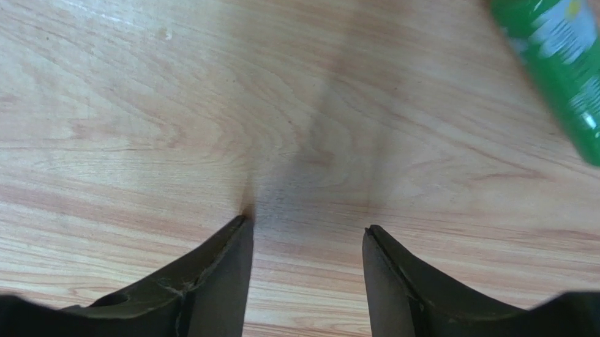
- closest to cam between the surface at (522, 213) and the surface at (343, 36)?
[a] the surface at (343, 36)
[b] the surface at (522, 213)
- a
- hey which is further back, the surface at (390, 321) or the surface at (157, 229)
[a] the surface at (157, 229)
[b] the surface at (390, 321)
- a
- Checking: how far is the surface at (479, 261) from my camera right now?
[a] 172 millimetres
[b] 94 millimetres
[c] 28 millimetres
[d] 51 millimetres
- a
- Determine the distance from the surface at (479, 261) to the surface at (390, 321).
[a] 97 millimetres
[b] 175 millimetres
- a
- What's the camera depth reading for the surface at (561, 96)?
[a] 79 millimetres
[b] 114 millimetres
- b
